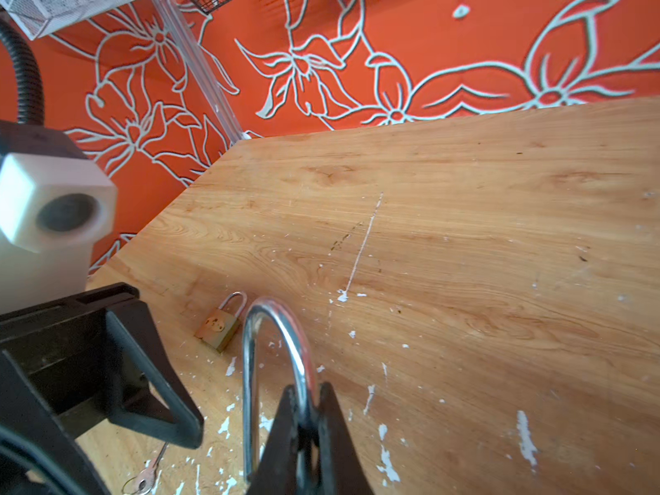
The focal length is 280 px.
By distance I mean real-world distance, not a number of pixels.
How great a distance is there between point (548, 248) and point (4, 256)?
0.380m

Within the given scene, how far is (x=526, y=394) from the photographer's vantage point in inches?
8.21

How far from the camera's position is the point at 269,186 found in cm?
54.4

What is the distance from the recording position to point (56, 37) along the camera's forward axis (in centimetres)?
48.6

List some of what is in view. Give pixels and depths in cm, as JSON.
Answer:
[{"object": "shackle", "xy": [252, 386], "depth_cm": 11.9}, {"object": "small silver key", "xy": [144, 474], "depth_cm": 25.1}]

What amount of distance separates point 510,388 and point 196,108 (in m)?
0.856

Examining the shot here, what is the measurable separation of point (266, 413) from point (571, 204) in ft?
1.157

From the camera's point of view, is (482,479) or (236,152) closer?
(482,479)

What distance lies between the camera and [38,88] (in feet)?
0.381

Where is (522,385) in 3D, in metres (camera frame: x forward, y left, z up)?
(0.212, -0.136, -0.091)

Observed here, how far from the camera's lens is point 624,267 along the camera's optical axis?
24.3 centimetres

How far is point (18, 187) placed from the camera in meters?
0.089

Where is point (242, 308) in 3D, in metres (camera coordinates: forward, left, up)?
(0.345, 0.112, -0.071)

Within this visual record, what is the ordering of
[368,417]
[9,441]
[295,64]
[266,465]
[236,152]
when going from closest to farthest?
[266,465] → [9,441] → [368,417] → [295,64] → [236,152]

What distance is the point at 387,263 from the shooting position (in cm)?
32.3

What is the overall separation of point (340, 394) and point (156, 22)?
847mm

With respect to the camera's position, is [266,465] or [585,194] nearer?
[266,465]

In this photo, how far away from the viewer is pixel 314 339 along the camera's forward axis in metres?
0.289
